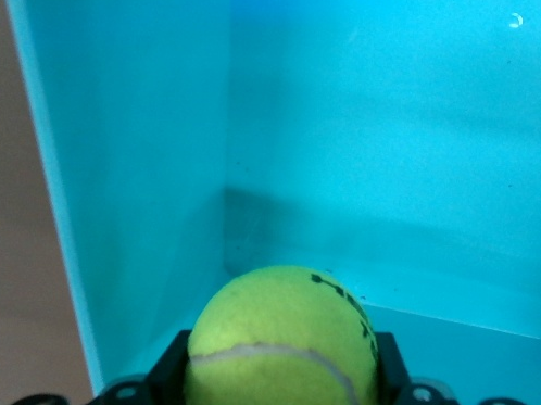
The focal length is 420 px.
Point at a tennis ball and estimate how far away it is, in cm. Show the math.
Pixel: (281, 383)
Edge pixels: (190, 361), (376, 361)
Span in the image = 376 − 190 = 186 px
True span ≈ 5.8 cm
Distance = focal length × true span / span in the image = 420 × 5.8 / 186 = 13.1 cm
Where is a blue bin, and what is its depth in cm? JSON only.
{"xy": [416, 117], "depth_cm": 18.6}
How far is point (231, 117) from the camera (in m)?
0.197
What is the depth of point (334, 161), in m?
0.202
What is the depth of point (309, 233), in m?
0.223
